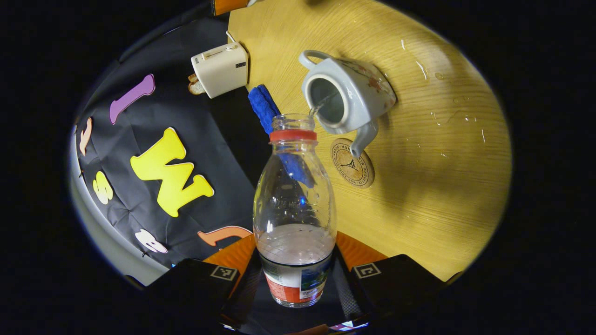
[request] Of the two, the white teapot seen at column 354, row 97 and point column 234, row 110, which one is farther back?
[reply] Comparing the white teapot seen at column 354, row 97 with point column 234, row 110, the object at greater depth is point column 234, row 110.
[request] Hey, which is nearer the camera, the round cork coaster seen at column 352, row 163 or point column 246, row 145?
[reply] Depth-wise, of the round cork coaster seen at column 352, row 163 and point column 246, row 145, the nearer is the round cork coaster seen at column 352, row 163.
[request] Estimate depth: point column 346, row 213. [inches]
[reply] Point column 346, row 213 sits 14.0 inches from the camera.
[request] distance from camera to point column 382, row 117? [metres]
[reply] Along the camera's viewing axis, point column 382, row 117 is 0.123 metres out.
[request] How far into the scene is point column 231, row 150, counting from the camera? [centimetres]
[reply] Point column 231, row 150 has a depth from the camera of 50.6 centimetres.
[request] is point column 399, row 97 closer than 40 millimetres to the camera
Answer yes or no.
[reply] No
